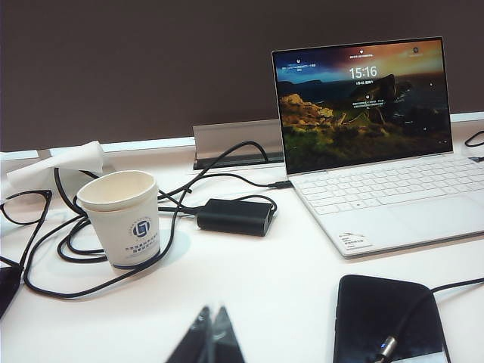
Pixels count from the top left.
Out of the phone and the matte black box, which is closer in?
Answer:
the phone
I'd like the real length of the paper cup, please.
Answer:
~0.101 m
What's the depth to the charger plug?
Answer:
~0.251 m
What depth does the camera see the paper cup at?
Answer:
~0.331 m
